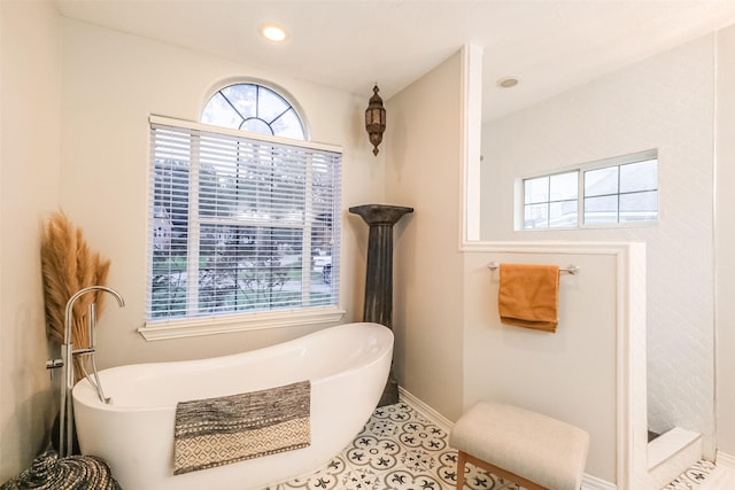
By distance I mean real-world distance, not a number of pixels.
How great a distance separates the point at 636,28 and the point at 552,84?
0.70 meters

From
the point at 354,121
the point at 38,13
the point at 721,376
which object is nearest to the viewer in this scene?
the point at 38,13

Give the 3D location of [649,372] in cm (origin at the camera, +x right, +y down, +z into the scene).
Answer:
(192, 87, 218)

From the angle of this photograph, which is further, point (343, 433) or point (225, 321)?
point (225, 321)

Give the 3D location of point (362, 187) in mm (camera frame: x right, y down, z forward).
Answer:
(-46, -508, 2830)

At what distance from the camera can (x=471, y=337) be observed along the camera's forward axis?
80.8 inches

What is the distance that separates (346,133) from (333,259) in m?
1.09

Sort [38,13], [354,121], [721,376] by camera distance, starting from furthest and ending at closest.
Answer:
1. [354,121]
2. [721,376]
3. [38,13]

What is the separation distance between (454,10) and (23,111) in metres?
2.20

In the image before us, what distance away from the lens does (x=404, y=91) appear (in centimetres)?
270

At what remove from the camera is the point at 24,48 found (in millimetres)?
1465

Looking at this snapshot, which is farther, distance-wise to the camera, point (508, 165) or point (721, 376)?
point (508, 165)

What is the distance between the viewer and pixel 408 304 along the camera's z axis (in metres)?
2.62

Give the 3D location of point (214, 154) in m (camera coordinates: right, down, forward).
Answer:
(-1.10, -0.65, 2.29)

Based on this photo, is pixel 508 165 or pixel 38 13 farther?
pixel 508 165

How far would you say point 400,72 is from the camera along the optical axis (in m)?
2.46

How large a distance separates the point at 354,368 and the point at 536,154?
2.55 meters

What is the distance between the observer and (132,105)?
2.03 meters

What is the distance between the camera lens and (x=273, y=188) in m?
2.49

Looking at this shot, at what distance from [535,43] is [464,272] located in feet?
5.09

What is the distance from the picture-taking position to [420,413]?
2398 millimetres

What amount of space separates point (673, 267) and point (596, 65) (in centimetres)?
151

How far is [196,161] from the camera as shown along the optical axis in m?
2.23
